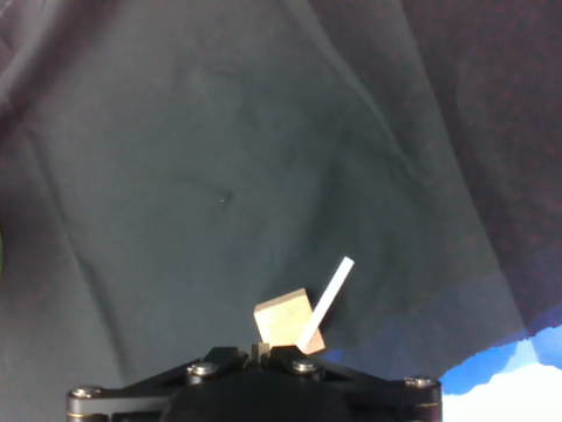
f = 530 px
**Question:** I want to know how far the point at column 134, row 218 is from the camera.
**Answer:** 31.2 centimeters

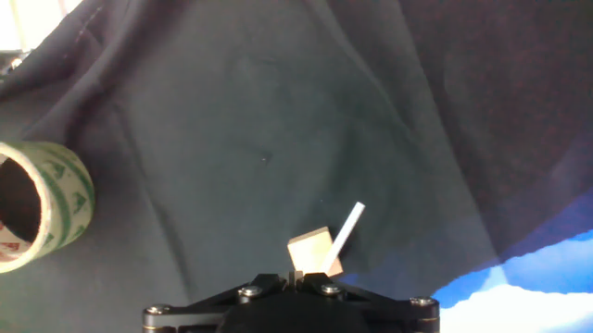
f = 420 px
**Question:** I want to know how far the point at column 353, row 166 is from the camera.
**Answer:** 31.6 centimeters

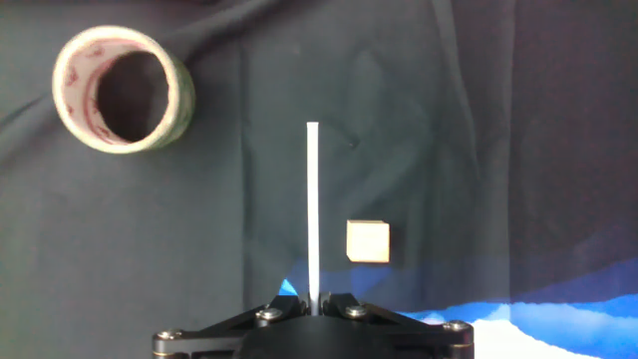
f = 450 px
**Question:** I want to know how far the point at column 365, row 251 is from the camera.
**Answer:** 35.2 centimeters

